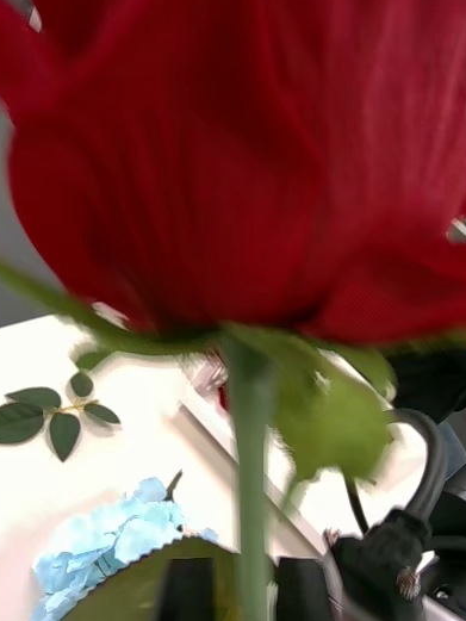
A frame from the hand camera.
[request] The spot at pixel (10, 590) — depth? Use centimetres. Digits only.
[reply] 37.2
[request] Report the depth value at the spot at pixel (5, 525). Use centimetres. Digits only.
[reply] 40.8
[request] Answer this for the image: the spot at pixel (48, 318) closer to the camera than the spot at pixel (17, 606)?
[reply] No.
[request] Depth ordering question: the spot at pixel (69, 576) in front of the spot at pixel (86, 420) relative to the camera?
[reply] Yes.
